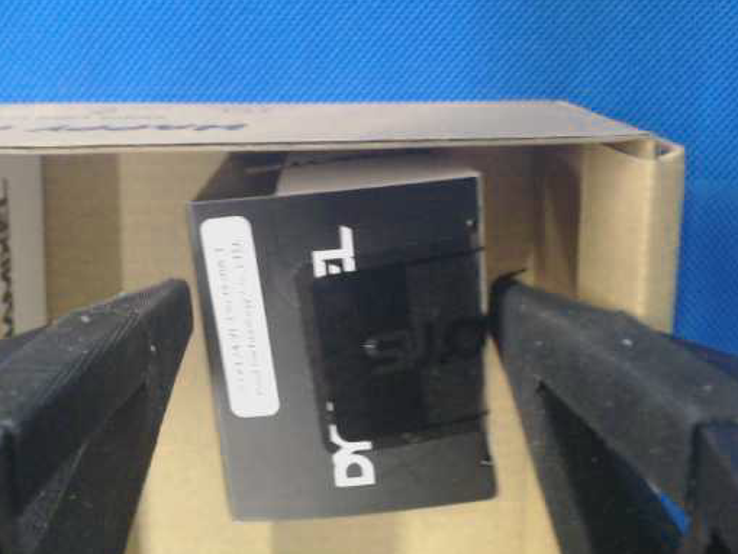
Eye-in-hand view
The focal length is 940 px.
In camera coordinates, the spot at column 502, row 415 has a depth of 218 mm.
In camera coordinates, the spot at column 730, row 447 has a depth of 89 mm.
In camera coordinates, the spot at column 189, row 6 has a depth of 188 mm.
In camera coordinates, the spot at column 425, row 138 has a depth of 154 mm.
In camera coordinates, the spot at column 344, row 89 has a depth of 194 mm.
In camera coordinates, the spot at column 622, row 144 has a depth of 142 mm.
